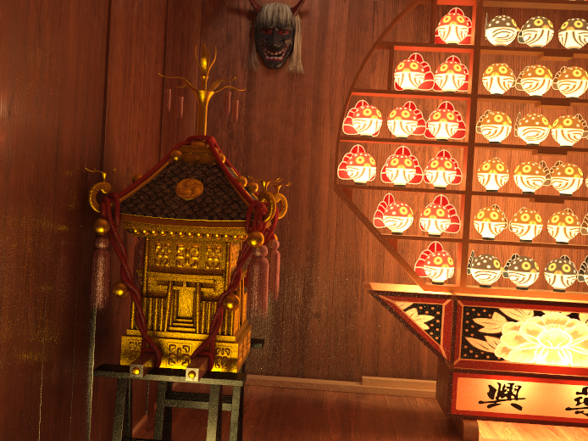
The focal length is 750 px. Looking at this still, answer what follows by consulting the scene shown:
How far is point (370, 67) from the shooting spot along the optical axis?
13.3ft

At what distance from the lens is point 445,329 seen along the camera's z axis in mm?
3307

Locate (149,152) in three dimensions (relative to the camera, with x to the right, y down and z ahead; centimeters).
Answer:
(-60, -28, 312)

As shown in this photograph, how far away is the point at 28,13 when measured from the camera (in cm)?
185

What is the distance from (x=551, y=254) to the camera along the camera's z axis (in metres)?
4.02

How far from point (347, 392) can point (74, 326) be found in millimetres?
1999

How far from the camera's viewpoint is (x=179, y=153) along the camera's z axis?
2496mm

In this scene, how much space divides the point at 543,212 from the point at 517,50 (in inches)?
39.8

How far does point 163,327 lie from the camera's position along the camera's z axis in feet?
8.00

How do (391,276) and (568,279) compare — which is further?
(391,276)

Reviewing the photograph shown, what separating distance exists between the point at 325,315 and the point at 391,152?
0.96 metres

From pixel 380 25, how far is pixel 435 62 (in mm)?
359

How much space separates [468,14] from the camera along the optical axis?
4.01m

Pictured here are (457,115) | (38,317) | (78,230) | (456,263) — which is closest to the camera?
(38,317)

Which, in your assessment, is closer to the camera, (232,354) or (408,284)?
(232,354)

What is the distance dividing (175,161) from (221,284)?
438 millimetres

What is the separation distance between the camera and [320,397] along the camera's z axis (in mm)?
3842

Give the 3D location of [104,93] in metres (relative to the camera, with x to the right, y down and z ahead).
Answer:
(-0.63, -0.42, 2.48)

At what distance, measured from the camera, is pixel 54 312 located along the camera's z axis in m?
2.15

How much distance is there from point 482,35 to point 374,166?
1132 mm

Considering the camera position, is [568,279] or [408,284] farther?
[408,284]

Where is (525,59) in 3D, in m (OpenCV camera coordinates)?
(1.24, -0.86, 4.00)

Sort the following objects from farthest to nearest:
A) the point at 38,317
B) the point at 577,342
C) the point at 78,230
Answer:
the point at 577,342
the point at 78,230
the point at 38,317
